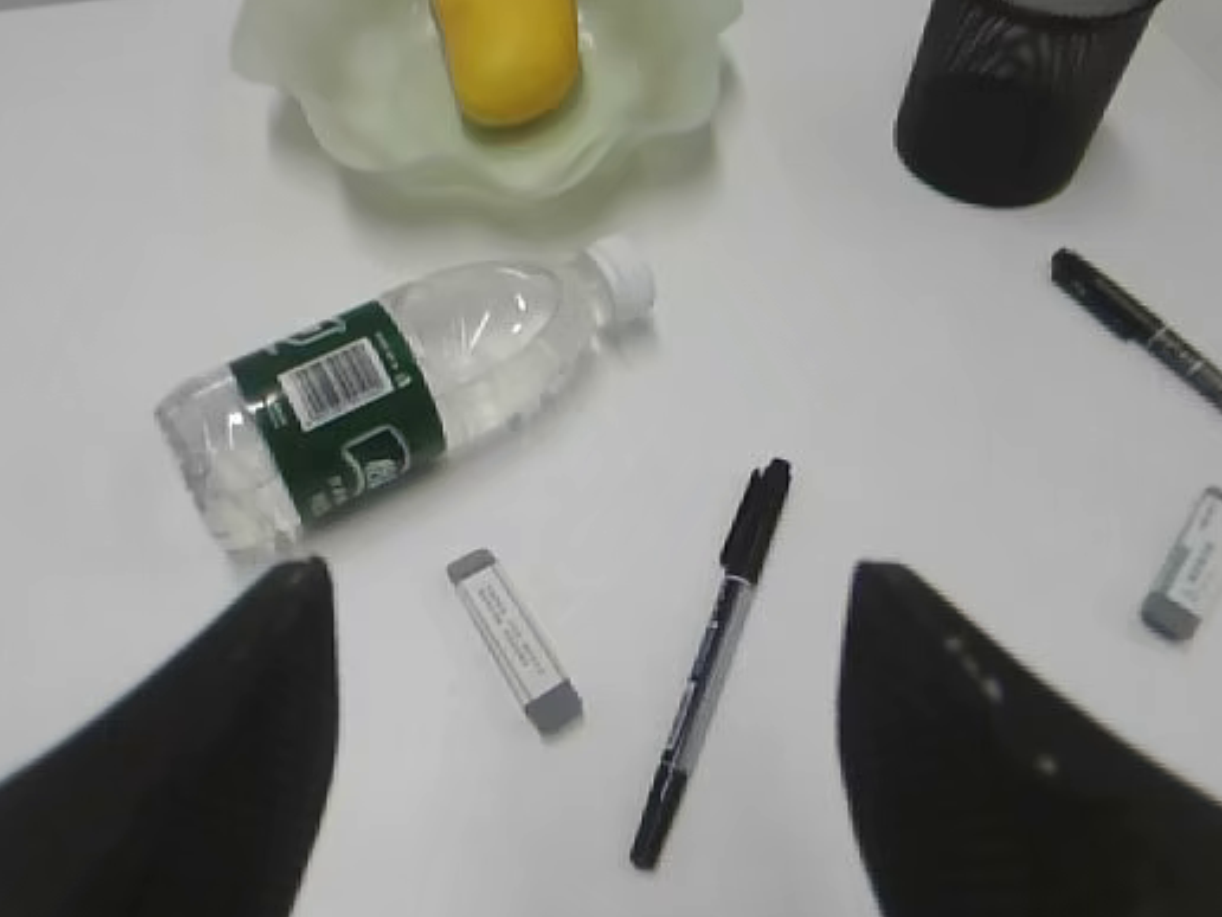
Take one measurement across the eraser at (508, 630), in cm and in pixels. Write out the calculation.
Actual span ≈ 6.3 cm
Edges: (465, 557), (565, 727)
Apparent span = √((565 − 465)² + (727 − 557)²) = 197 px
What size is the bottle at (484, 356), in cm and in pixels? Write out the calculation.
Actual span ≈ 17.4 cm
Edges: (190, 491), (653, 279)
Apparent span = √((653 − 190)² + (491 − 279)²) = 509 px
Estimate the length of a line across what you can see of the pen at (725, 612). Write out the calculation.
Actual span ≈ 13.8 cm
Edges: (642, 869), (774, 461)
Apparent span = √((774 − 642)² + (869 − 461)²) = 429 px
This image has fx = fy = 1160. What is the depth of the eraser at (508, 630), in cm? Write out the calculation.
Depth = focal length × actual span ÷ apparent span = 1160 × 6.3 ÷ 197 = 37.1 cm
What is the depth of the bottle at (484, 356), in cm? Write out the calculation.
Depth = focal length × actual span ÷ apparent span = 1160 × 17.4 ÷ 509 = 39.7 cm
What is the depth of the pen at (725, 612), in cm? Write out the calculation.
Depth = focal length × actual span ÷ apparent span = 1160 × 13.8 ÷ 429 = 37.3 cm
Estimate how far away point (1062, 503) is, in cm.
40.2
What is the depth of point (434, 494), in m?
0.407
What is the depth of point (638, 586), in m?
0.385
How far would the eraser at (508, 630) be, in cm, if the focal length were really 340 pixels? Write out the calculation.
Depth = focal length × actual span ÷ apparent span = 340 × 6.3 ÷ 197 = 10.9 cm
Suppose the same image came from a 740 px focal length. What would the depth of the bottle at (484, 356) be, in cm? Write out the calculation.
Depth = focal length × actual span ÷ apparent span = 740 × 17.4 ÷ 509 = 25.3 cm
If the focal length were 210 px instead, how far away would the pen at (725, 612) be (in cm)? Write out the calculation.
Depth = focal length × actual span ÷ apparent span = 210 × 13.8 ÷ 429 = 6.8 cm
